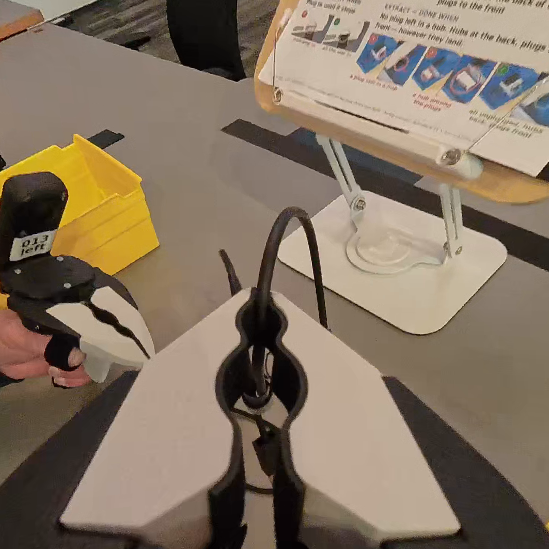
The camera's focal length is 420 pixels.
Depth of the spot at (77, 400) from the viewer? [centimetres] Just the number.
41.8
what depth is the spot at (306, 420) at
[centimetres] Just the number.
7.9
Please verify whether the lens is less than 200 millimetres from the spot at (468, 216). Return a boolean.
false
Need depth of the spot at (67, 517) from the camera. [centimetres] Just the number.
5.8
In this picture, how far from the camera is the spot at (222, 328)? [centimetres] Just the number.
11.0
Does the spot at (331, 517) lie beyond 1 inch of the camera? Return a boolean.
true
